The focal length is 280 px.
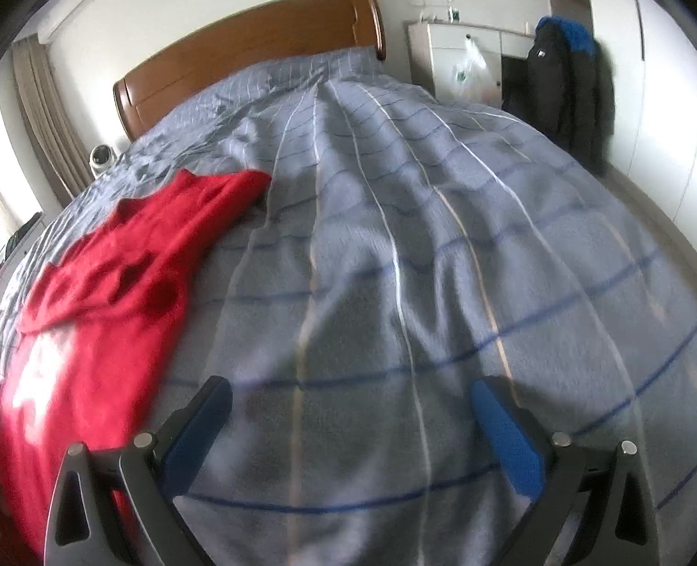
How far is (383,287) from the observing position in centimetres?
13.7

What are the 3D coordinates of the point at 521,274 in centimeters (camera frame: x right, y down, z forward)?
(8.3, -0.5, 11.8)

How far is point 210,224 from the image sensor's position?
0.19m

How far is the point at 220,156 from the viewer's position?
36.2 centimetres

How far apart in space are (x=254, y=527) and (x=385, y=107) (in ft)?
1.28

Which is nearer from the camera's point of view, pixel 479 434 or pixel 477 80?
pixel 479 434

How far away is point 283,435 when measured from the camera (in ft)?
0.31

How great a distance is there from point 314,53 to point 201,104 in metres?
0.65

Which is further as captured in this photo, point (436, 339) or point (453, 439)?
point (436, 339)

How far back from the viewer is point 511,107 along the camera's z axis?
1187mm

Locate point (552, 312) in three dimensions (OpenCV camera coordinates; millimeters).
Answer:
(90, 12, 101)

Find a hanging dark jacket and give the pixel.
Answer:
(572, 86)

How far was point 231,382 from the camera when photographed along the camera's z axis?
4.32 inches

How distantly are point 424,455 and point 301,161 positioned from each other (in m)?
0.27

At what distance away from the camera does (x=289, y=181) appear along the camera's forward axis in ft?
0.80

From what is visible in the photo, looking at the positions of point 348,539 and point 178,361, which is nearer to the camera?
point 348,539

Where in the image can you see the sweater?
(102,302)

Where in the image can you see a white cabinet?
(460, 58)

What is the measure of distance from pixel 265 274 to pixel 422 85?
169.0cm

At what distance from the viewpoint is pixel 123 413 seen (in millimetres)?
95
